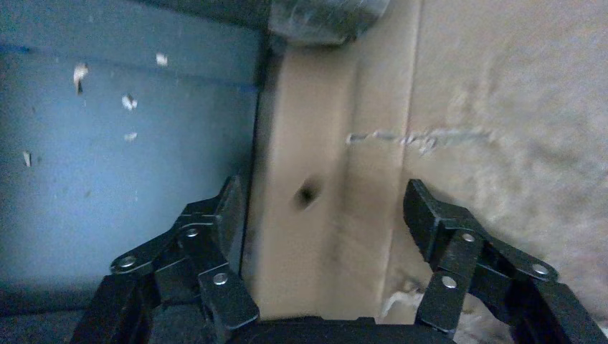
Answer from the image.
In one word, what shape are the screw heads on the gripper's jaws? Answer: Round
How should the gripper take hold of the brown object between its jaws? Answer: Gently, closing evenly from both sides.
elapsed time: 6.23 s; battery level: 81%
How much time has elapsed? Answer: 6.23 s
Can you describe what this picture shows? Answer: A close-up from a gripper with two black jaws shows a blurry brown surface with a dark spot, between a bluish area with pale flecks on the left and a scuffed tan surface on the right.
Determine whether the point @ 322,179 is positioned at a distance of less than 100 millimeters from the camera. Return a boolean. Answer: False
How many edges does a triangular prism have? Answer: Nine edges
